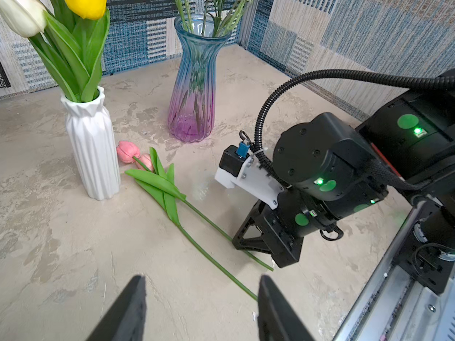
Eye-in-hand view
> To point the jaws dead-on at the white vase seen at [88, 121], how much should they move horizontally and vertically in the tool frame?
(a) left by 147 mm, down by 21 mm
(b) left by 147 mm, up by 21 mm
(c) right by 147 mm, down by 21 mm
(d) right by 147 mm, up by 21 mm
a
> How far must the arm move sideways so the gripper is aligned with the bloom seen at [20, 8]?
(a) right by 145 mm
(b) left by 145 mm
b
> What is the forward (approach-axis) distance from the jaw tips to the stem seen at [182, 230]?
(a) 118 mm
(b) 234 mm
b
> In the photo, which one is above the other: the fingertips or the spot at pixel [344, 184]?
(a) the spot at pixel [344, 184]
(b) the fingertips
a
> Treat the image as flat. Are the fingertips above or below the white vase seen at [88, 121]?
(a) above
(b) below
b
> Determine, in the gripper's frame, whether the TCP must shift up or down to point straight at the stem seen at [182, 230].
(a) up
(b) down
b
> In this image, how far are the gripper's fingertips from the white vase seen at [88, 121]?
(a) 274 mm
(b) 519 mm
a
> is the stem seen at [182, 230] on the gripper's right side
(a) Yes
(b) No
b
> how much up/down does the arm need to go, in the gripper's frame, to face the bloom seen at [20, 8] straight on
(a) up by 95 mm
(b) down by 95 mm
a
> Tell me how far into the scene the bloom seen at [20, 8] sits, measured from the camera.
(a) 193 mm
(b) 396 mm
a
